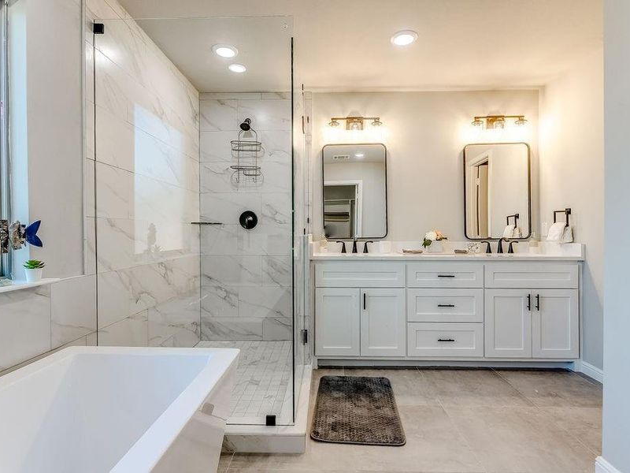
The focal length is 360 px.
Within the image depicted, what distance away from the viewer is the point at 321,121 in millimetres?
3339

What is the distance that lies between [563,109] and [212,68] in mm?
2802

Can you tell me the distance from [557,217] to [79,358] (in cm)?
343

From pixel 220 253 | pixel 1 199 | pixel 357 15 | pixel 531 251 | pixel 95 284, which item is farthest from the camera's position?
pixel 531 251

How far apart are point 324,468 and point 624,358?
133 centimetres

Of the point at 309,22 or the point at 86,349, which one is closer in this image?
the point at 86,349

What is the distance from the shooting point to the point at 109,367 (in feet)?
4.28

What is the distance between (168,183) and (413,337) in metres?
2.11

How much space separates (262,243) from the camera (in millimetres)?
2497

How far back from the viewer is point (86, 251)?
172 cm

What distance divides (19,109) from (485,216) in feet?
10.8

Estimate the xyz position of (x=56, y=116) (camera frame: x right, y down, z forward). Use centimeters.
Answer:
(-111, -52, 155)

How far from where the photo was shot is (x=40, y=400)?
1154 millimetres

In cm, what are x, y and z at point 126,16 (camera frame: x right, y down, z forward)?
(-113, -132, 215)

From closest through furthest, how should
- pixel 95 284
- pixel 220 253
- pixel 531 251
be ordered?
pixel 95 284, pixel 220 253, pixel 531 251

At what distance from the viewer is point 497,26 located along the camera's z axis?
7.43ft

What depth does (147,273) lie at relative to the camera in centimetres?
215

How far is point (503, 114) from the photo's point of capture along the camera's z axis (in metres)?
3.27

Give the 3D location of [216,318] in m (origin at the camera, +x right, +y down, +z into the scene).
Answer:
(-0.70, 0.59, 2.54)

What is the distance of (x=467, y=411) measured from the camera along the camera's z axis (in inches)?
83.9

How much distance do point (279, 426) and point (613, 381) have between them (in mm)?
1491

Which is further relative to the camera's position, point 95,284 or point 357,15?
point 357,15
